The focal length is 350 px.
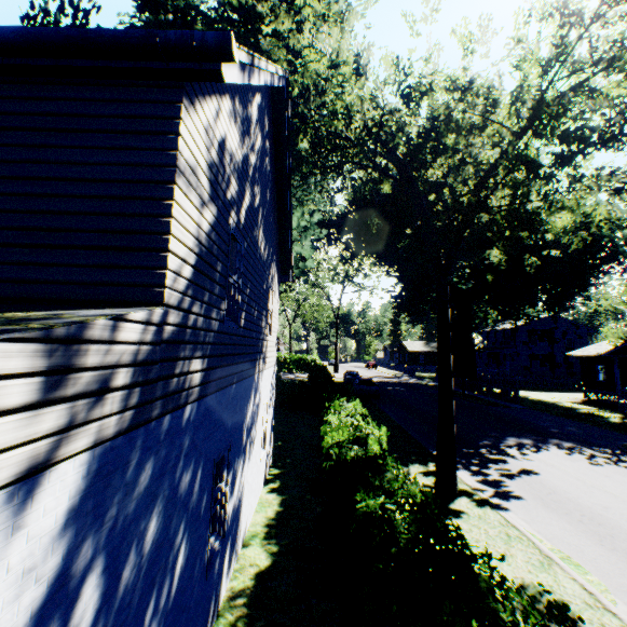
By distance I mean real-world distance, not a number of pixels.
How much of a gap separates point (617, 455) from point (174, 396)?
19.5 m

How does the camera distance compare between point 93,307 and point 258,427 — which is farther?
point 258,427

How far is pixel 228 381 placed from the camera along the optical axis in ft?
18.5

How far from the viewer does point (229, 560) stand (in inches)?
248

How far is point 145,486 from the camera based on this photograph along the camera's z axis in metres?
2.92

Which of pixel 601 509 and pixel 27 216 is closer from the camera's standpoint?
pixel 27 216

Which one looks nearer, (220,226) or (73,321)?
(73,321)

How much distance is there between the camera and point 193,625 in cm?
440

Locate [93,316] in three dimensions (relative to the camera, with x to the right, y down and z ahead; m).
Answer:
(-1.45, 0.02, 2.26)

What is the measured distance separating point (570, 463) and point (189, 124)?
17.4m

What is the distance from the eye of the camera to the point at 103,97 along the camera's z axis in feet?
10.9

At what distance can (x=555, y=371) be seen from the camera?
49.7m

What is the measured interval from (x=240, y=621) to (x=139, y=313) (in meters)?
5.48

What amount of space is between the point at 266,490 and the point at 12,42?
1066cm

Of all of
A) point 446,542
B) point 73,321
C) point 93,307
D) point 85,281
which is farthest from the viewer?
point 446,542

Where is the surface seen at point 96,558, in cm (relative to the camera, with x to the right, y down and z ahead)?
(-141, 158, 229)

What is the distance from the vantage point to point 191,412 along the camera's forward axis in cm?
397

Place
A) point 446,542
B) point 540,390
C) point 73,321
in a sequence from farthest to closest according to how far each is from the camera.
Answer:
point 540,390 → point 446,542 → point 73,321

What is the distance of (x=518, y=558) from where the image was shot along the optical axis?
7228 mm

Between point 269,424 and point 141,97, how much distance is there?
10.1 metres

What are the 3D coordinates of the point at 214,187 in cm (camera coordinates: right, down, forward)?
(-130, -166, 444)

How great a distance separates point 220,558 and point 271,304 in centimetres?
695

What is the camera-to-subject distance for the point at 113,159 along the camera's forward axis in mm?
3250
